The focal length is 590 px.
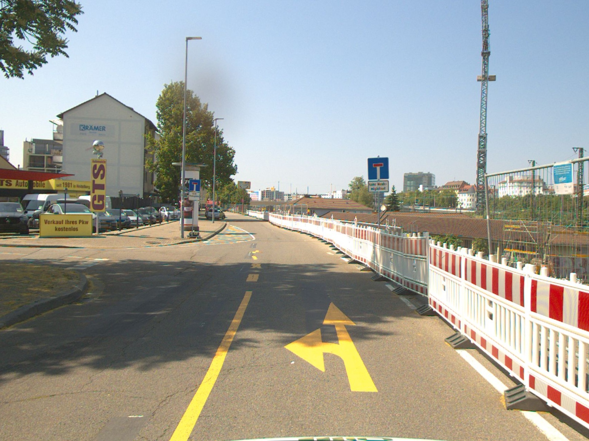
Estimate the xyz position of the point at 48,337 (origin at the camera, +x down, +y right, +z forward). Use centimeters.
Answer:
(144, -315, 774)

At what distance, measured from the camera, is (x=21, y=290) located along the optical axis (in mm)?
10846

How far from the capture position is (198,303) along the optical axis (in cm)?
1015

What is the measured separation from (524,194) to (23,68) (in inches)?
465

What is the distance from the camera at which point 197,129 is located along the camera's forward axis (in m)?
78.5

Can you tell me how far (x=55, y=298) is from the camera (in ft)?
33.1

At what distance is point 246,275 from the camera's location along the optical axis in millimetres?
14131

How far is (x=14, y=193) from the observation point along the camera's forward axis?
57547 millimetres

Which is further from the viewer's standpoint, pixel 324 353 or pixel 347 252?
pixel 347 252

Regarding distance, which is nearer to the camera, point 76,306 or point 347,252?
point 76,306

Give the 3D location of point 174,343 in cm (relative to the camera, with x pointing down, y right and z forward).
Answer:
(141, -144, 723)

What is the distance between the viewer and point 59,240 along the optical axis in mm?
28427

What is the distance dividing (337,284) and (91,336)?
6020mm

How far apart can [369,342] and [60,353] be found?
3565 mm

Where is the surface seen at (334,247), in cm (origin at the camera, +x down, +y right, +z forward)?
(113, 179, 2627)

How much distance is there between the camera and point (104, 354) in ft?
22.3

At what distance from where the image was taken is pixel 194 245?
2731 centimetres

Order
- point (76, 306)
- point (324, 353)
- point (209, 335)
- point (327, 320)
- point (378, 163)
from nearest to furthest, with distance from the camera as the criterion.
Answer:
point (324, 353) < point (209, 335) < point (327, 320) < point (76, 306) < point (378, 163)

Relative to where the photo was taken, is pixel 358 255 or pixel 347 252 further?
pixel 347 252

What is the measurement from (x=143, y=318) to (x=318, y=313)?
8.61 feet

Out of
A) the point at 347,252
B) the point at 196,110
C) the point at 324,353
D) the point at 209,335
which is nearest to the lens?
the point at 324,353

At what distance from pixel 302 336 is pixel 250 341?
27.6 inches

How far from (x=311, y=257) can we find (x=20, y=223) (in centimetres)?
1814
